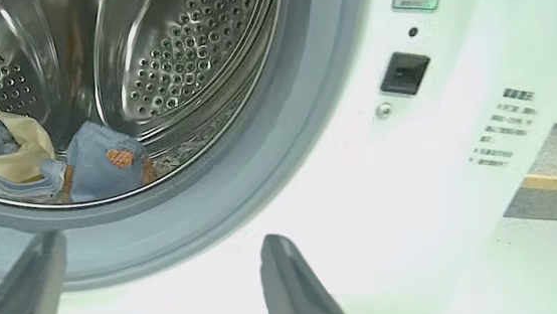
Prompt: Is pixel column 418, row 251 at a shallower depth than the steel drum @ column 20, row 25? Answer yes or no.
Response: yes

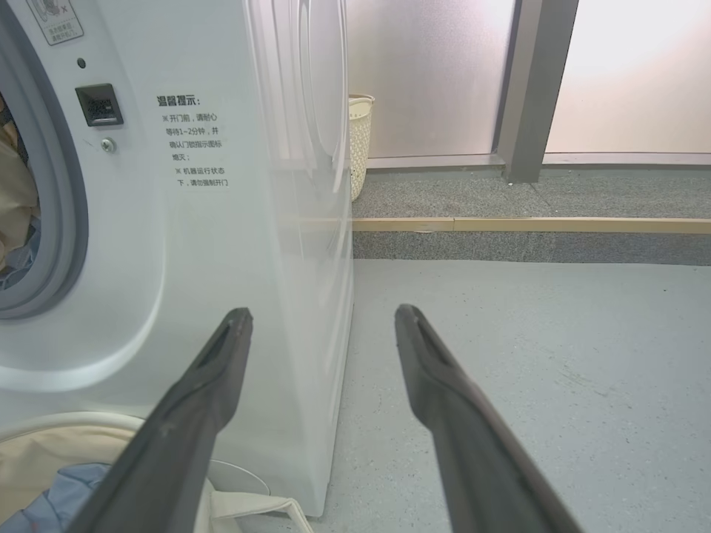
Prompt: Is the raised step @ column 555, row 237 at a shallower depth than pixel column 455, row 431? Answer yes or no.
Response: no

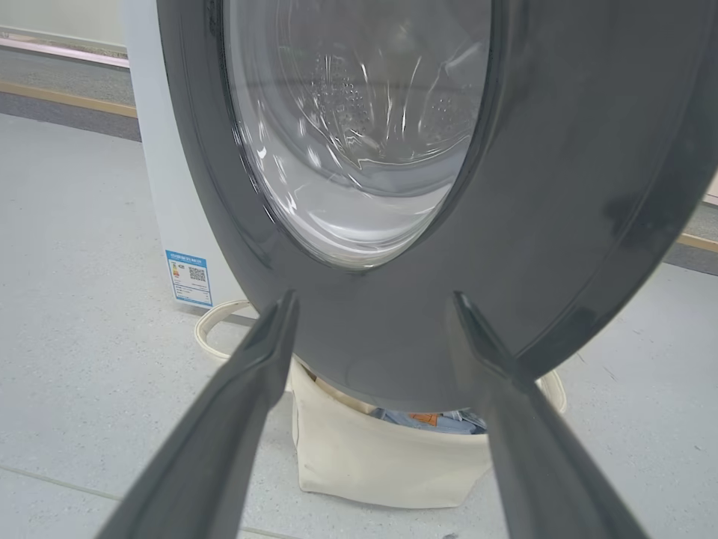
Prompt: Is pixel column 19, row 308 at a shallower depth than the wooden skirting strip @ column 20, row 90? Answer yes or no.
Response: yes

